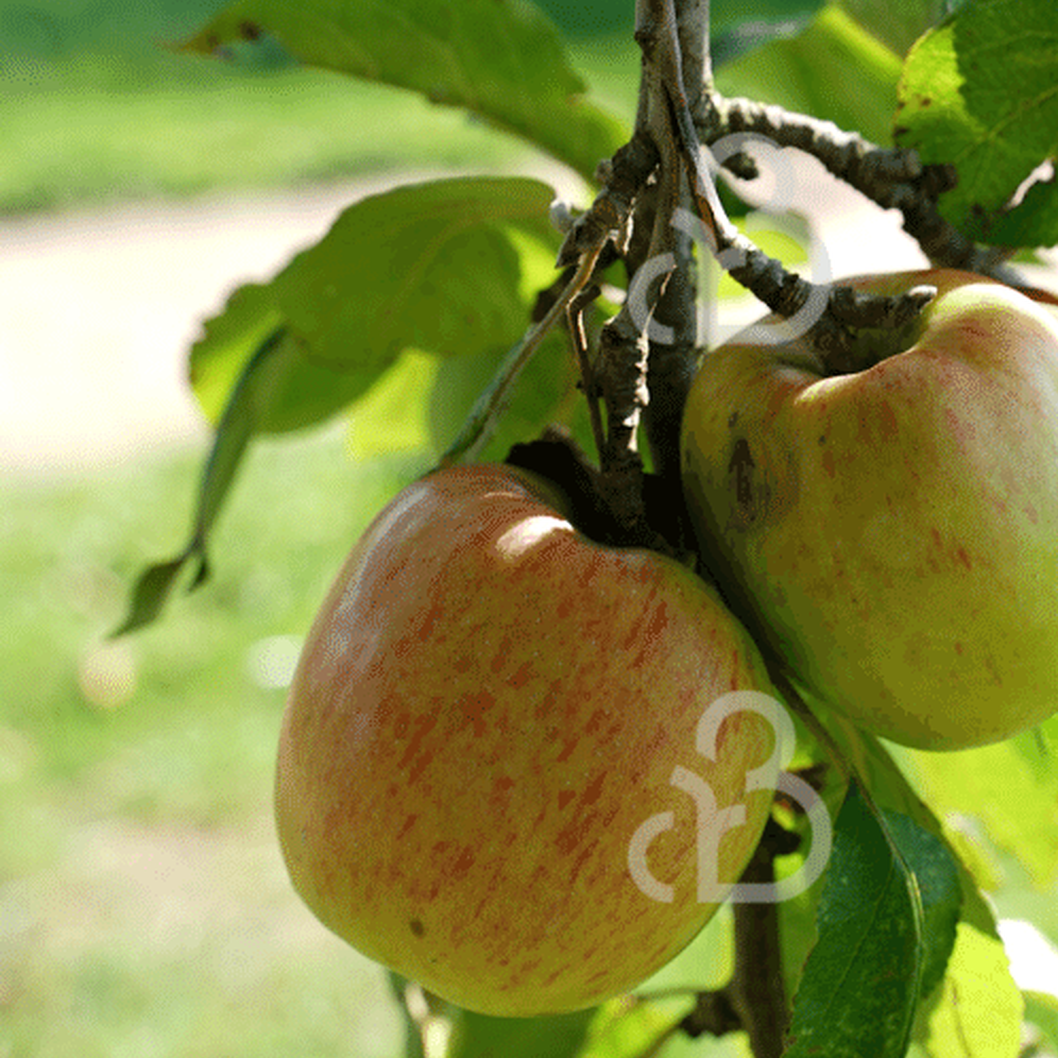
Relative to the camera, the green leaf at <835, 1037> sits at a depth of 38 cm.
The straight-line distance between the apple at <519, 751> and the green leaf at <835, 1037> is 6 cm.
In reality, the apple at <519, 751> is 8 cm wide.
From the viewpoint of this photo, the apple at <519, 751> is 39 cm away.
